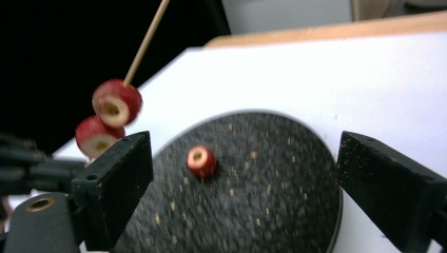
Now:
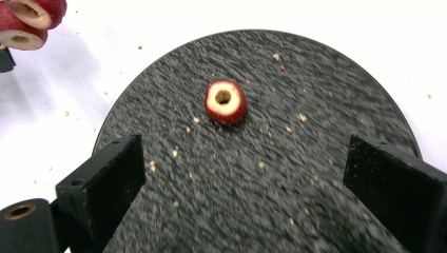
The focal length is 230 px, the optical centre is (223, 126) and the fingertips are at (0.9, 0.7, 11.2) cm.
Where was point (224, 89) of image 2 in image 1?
[197, 151]
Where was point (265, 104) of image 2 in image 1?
[229, 158]
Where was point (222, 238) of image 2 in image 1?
out of view
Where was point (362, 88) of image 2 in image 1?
[283, 125]
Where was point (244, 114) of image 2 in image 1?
[214, 165]
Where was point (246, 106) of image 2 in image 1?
[214, 160]
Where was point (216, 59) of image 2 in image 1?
[195, 140]
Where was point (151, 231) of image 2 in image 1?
out of view
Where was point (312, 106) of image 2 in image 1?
[259, 146]
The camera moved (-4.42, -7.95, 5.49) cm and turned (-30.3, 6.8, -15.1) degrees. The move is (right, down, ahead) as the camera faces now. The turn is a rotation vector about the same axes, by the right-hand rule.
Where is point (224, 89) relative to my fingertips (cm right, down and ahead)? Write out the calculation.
Match in image 1: (197, 151)
Lens distortion: small
Corrected for the turn = (197, 151) rotated by (30.3, -6.8, 15.1) degrees = (176, 10)
Disparity in y = 10 − 89 = -79 px
Pixels from centre = 10 − 126 = -116 px
Depth = (focal length × move down − pixels from centre × move ahead) ÷ disparity = (230 × (-7.95) − (-116) × 5.49) ÷ (-79) = (-1828.5 − (-636.84)) ÷ (-79) = -1191.66 ÷ (-79) = 15.1 cm
Right of the camera = (x − centre x) × depth ÷ focal length = (224 − 223) × 15.1 ÷ 230 = 0.1 cm
Down from the camera = (y − centre y) × depth ÷ focal length = (89 − 126) × 15.1 ÷ 230 = -2.4 cm
Offset = (right, down, depth) − fingertips = (0.1, -2.4, 15.1) − (0.9, 0.7, 11.2) = (-0.8, -3.1, 3.9) cm
Between the fingers? no
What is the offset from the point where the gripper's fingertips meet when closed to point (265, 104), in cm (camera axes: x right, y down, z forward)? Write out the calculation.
Match in image 1: (229, 158)
Lens distortion: small
Corrected for the turn = (229, 158) rotated by (30.3, -6.8, 15.1) degrees = (209, 29)
Disparity in y = 29 − 104 = -75 px
Pixels from centre = 29 − 126 = -97 px
Depth = (focal length × move down − pixels from centre × move ahead) ÷ disparity = (230 × (-7.95) − (-97) × 5.49) ÷ (-75) = (-1828.5 − (-532.53)) ÷ (-75) = -1295.97 ÷ (-75) = 17.3 cm
Right of the camera = (x − centre x) × depth ÷ focal length = (265 − 223) × 17.3 ÷ 230 = 3.2 cm
Down from the camera = (y − centre y) × depth ÷ focal length = (104 − 126) × 17.3 ÷ 230 = -1.7 cm
Offset = (right, down, depth) − fingertips = (3.2, -1.7, 17.3) − (0.9, 0.7, 11.2) = (2.3, -2.4, 6.1) cm
Between the fingers? no
